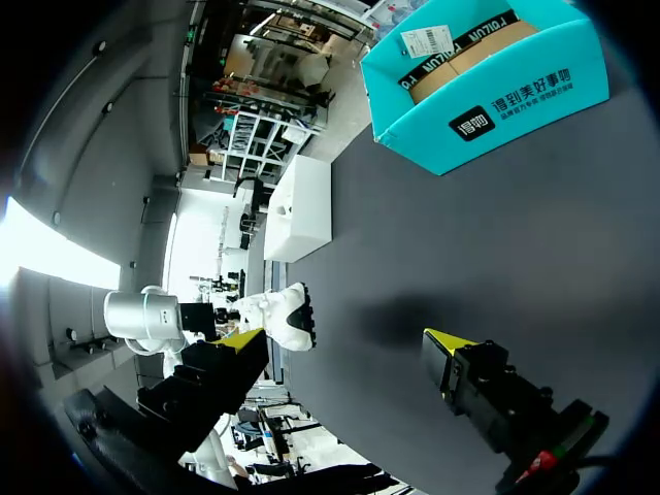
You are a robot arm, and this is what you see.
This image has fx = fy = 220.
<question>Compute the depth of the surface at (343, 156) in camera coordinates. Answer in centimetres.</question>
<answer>68.6 cm.</answer>
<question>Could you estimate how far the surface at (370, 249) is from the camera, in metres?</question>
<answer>0.520 m, roughly.</answer>
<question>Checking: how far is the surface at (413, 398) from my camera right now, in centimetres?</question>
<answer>Looks like 34.5 cm.</answer>
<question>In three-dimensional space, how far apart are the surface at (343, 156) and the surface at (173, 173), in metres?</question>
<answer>It's about 5.344 m.</answer>
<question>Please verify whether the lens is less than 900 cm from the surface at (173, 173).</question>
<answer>yes</answer>
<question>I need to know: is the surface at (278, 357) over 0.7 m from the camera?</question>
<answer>yes</answer>
